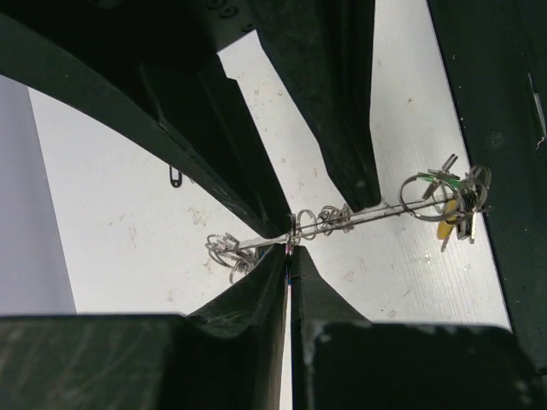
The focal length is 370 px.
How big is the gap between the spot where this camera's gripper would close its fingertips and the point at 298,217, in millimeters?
269

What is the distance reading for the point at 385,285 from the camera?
38.3cm

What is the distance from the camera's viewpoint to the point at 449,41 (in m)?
0.331

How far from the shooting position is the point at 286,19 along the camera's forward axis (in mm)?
83

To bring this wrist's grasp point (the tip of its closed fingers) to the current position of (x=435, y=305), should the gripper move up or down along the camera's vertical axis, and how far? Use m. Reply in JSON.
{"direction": "down", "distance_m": 0.082}

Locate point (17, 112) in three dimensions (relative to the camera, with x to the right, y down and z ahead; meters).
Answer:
(-0.496, -0.180, 0.756)

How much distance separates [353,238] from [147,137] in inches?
12.59

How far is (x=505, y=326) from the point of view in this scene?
0.322 metres

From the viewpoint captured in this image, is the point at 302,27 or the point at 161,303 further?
the point at 161,303

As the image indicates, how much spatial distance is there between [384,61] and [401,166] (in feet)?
0.353

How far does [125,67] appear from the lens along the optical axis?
0.096 metres

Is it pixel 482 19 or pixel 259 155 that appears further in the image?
pixel 482 19

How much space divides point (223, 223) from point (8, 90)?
1.855 ft

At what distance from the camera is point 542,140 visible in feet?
0.972

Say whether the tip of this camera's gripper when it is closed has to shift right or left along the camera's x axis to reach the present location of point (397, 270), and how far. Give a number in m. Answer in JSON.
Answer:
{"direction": "right", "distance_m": 0.122}

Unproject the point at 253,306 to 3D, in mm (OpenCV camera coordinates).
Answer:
(-4, 23, 84)

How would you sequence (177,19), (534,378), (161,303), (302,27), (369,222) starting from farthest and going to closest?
(161,303) > (369,222) > (177,19) > (302,27) > (534,378)

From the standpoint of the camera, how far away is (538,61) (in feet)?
0.963

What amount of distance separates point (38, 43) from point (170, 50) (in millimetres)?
35

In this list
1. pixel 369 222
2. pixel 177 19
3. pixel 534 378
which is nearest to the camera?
pixel 534 378

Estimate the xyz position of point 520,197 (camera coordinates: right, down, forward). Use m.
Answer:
(0.218, -0.006, 0.308)

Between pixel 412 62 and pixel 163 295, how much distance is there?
46.6 centimetres

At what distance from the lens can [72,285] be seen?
711mm

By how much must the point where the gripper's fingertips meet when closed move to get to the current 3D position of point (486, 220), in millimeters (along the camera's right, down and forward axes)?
(190, -4, 177)

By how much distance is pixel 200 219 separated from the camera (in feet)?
1.708

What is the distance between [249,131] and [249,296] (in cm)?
6.8

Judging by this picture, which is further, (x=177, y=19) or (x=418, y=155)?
(x=418, y=155)
